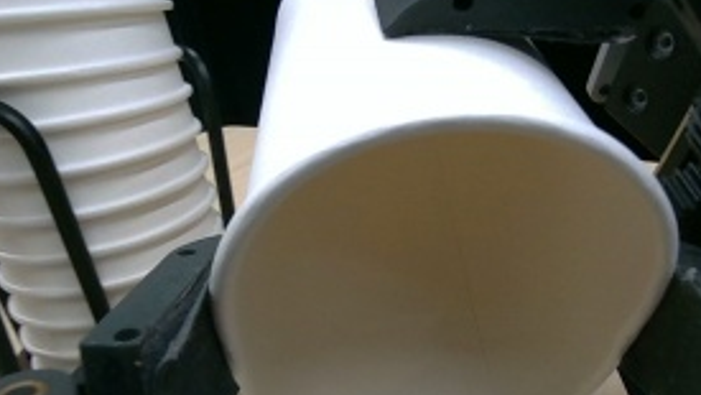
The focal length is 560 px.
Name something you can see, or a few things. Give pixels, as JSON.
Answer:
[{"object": "cup", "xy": [447, 256]}]

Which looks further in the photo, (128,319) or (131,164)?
(131,164)

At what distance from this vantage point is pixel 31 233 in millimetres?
186

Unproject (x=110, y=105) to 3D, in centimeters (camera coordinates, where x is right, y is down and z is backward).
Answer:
(-7.6, -2.9, -18.3)

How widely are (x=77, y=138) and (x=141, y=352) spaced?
0.443 ft

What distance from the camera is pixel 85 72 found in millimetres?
176

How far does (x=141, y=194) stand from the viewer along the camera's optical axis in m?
0.195

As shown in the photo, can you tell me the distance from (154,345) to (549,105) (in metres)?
0.056

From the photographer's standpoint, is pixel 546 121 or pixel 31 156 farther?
pixel 31 156

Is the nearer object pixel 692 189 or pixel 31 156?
pixel 692 189

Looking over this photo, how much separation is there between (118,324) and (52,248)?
5.43 inches

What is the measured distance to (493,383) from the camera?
3.50 inches

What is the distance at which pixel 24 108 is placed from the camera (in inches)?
6.81

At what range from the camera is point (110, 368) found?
0.065m

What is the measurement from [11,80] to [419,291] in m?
0.149

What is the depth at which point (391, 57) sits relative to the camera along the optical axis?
74 millimetres

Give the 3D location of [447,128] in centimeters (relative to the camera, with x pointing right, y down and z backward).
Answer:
(1.1, -0.8, -6.1)

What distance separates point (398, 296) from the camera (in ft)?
0.256
